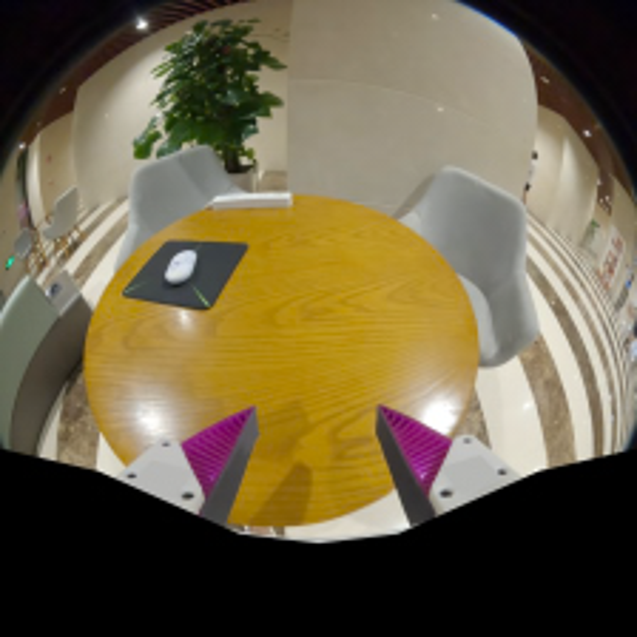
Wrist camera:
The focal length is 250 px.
Out of point [422, 476] and point [456, 248], closest to the camera is point [422, 476].
Measured in 3D, the distance from point [154, 425] to point [226, 268] is 32.2 cm.
Point [154, 425] sits 26.0 cm from the camera.
Seen from the camera, point [143, 223] lies at a depth of 92.6 cm.
The distance between the lens and point [223, 456] is 9.6 cm.
Ranking point [226, 268] and point [231, 305] by depth, the farther comes out as point [226, 268].
